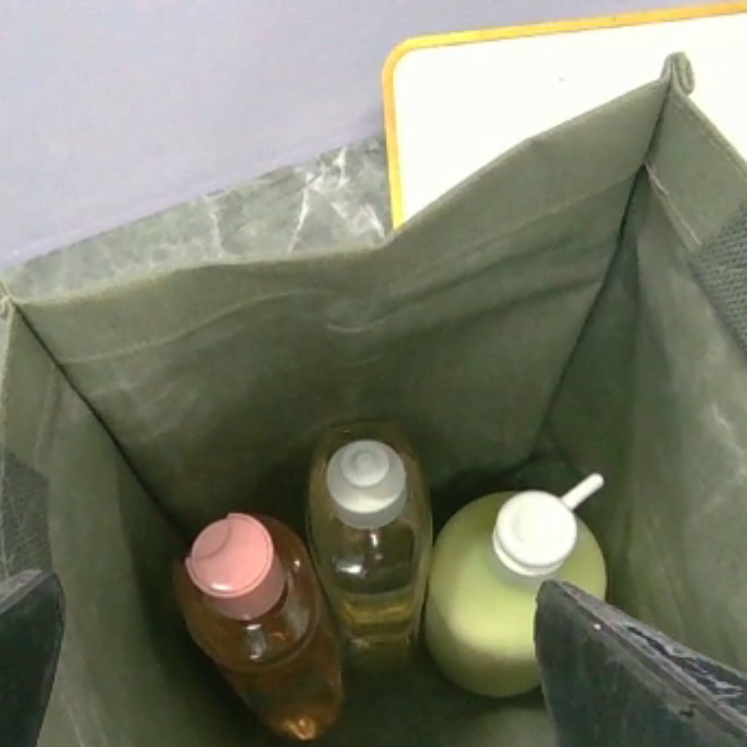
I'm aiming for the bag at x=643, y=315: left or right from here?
right
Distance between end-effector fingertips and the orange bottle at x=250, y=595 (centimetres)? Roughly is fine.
14 cm
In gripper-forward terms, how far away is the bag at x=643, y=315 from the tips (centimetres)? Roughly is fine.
15 cm
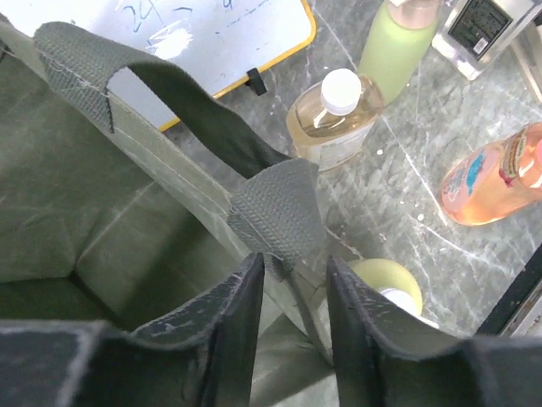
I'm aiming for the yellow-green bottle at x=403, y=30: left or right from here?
right
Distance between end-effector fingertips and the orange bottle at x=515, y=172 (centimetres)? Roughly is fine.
23 cm
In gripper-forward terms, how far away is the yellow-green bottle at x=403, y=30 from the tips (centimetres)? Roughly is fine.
26 cm
